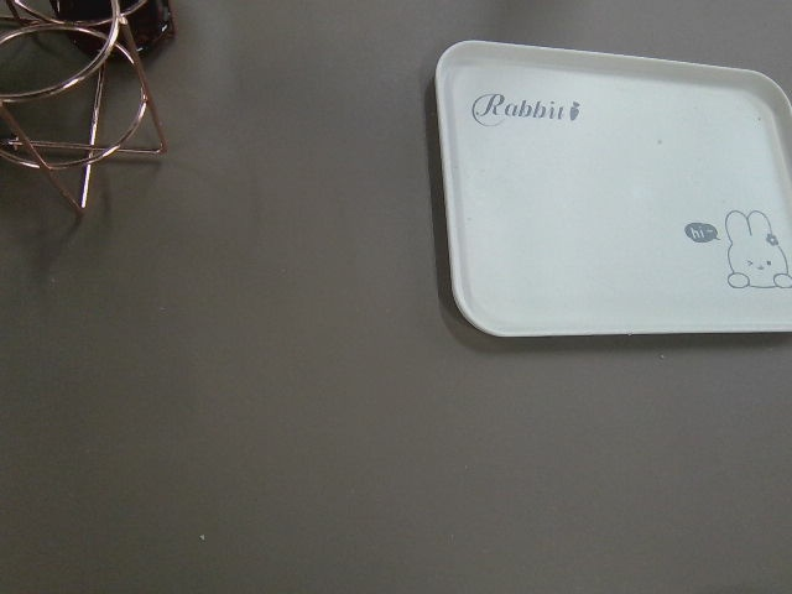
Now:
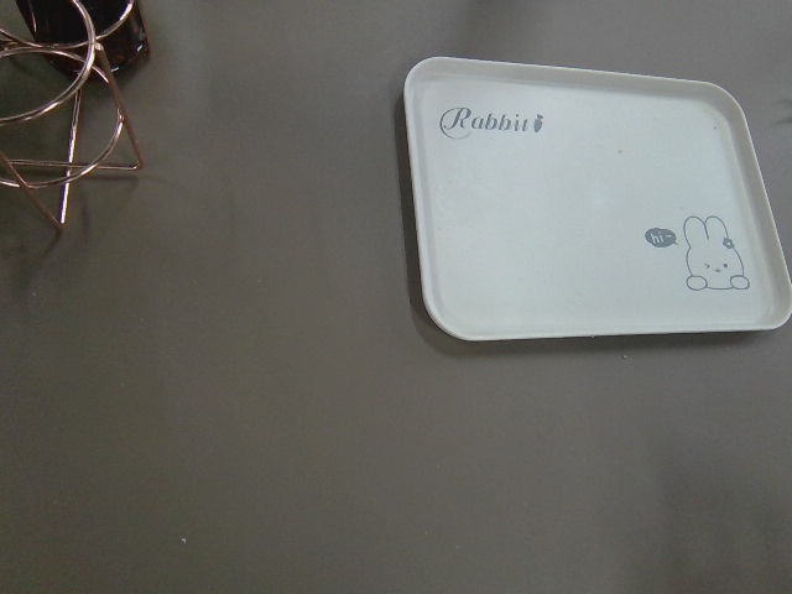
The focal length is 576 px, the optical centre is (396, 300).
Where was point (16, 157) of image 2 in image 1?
[37, 139]
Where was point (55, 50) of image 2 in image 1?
[78, 27]
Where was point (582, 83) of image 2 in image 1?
[620, 70]
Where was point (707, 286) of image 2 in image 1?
[749, 284]
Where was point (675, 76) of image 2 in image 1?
[718, 63]
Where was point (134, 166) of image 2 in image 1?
[157, 150]
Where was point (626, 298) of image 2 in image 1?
[665, 295]
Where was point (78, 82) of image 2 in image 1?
[100, 57]
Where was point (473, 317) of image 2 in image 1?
[504, 312]
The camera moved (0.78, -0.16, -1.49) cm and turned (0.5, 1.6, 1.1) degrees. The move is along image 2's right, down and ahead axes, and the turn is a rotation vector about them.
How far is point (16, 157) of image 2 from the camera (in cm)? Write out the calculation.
In image 1: (37, 139)
Lens distortion: small
Without the rotation = (37, 139) rotated by (-0.5, -1.6, -1.1) degrees = (12, 149)
Parallax in y = 149 - 157 = -8 px, too small to triangulate
Depth by eye ≈ 36.0 cm
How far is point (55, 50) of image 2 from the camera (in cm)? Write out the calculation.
In image 1: (78, 27)
Lens distortion: small
Without the rotation = (78, 27) rotated by (-0.5, -1.6, -1.1) degrees = (53, 35)
Parallax in y = 35 - 50 = -15 px
Pixels from centre = 35 - 300 = -265 px
Depth = (focal length * move down - pixels from centre * move ahead) / parallax = (576 * (-0.16) - (-265) * (-1.49)) / (-15) = (-92.16 - 394.85) / (-15) = -487.01 / (-15) = 32.5 cm
